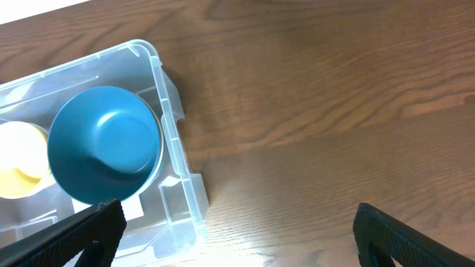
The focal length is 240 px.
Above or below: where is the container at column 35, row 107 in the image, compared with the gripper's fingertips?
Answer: above
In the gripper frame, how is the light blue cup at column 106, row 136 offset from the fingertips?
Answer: left: 21.4 cm, down: 9.8 cm, forward: 28.4 cm
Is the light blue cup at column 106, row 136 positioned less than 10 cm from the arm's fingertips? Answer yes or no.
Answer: no
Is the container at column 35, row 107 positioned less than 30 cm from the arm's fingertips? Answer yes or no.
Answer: no
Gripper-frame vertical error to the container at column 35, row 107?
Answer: down: 4.8 cm
